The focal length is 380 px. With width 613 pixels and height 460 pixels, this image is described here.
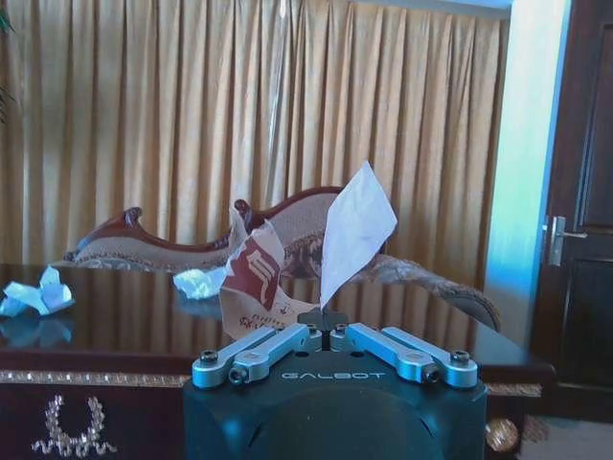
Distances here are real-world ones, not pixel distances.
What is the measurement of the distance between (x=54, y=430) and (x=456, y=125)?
2830 mm

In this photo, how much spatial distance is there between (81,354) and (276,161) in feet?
7.215

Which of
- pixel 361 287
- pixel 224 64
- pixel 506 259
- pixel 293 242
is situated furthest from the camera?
pixel 224 64

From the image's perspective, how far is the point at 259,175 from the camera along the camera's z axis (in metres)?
2.537

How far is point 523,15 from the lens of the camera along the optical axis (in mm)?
2121

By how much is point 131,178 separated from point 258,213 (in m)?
1.010

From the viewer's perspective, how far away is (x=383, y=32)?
2575 millimetres

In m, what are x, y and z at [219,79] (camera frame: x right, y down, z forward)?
(-0.546, -1.016, 2.462)

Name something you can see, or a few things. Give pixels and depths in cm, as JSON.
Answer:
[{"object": "crumpled white tissue", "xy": [34, 295], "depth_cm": 51.6}]

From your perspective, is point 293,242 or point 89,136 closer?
point 293,242

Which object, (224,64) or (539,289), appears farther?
(224,64)

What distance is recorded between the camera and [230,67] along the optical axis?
97.00 inches

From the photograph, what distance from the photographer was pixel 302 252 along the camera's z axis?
180.2 cm

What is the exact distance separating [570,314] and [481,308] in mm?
890

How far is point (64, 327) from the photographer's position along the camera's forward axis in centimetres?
49.7

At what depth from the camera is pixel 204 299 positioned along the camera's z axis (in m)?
0.653

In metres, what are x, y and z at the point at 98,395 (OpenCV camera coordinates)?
(-0.242, 0.192, 0.439)

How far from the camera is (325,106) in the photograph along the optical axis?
8.463 ft
